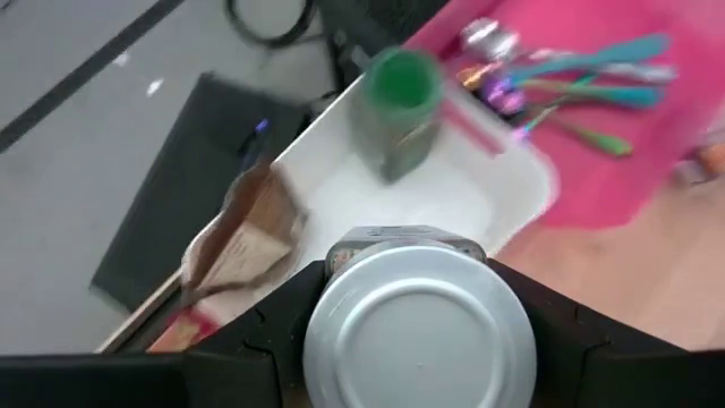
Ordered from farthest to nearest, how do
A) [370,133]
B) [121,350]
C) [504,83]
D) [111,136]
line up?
[111,136] → [504,83] → [121,350] → [370,133]

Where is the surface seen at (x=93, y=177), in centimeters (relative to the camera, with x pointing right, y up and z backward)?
(-87.6, 9.8, -116.9)

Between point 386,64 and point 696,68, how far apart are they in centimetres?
29.5

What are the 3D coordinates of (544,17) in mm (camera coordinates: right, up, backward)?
(160, 171, -326)

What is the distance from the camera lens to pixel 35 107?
4.045 ft

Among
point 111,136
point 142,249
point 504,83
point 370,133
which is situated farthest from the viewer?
point 111,136

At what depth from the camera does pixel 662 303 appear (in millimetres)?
273

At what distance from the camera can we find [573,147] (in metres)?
0.300

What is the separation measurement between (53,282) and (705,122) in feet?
4.844

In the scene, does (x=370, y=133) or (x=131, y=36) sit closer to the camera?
(x=370, y=133)

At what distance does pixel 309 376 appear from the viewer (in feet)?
0.230

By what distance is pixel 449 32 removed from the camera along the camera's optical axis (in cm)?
29.2

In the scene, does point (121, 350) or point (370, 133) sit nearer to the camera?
point (370, 133)

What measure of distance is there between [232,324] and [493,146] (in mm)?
207

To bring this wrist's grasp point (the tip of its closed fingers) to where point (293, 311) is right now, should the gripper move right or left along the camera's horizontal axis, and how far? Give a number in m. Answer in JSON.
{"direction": "left", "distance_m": 0.024}

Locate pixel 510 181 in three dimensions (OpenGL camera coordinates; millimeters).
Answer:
(96, 17, -242)

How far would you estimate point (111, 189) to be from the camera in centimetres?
115.7

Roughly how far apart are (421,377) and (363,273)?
22 millimetres

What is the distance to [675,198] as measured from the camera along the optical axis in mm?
290

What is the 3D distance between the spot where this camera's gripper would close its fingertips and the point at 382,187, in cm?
18.8

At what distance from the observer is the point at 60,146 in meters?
1.197

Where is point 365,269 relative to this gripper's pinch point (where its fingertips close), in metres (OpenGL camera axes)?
(-0.010, 0.007, 0.038)

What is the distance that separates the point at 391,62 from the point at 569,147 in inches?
7.41

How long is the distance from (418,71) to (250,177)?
10.4 centimetres

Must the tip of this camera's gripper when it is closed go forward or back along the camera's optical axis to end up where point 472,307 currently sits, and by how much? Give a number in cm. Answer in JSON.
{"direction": "back", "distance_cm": 4.1}

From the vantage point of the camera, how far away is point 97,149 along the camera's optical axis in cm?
119.2

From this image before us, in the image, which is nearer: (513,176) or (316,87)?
(513,176)
